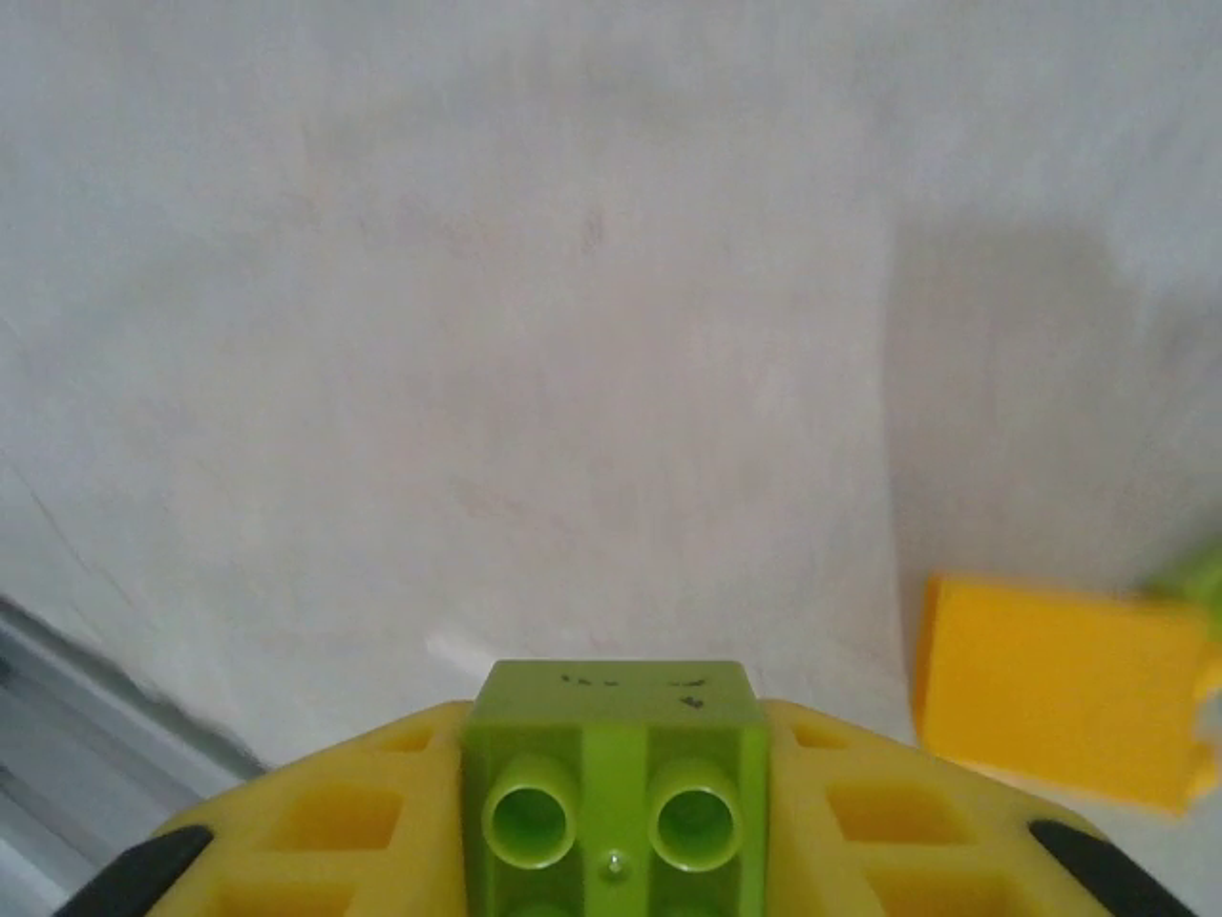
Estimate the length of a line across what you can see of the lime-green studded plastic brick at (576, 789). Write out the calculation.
Actual size ≈ 3.0 cm
Edges: (463, 789), (768, 789)
Size in the image = 768 - 463 = 305 px
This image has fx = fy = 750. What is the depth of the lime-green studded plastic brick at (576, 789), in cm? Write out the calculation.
Distance = focal length · actual size / size in the image = 750 · 3.0 / 305 = 7.4 cm
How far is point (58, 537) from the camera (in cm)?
24.4
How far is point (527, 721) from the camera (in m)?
0.075
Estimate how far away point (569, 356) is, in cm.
18.8
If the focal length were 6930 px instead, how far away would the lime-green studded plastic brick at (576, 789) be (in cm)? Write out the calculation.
Distance = focal length · actual size / size in the image = 6930 · 3.0 / 305 = 68.2 cm
